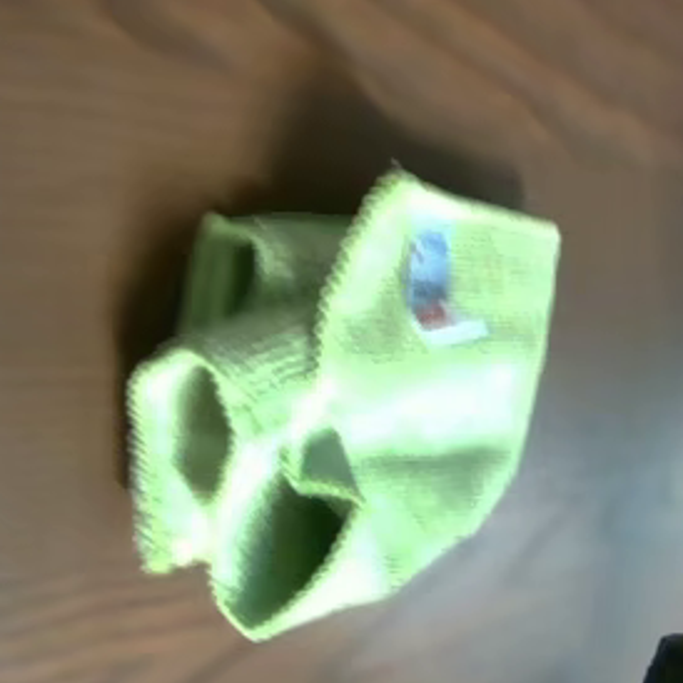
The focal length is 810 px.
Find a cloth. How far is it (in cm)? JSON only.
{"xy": [330, 400], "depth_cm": 19.8}
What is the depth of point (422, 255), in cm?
21.8
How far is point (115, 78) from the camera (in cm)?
18.5
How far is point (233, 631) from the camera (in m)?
0.291
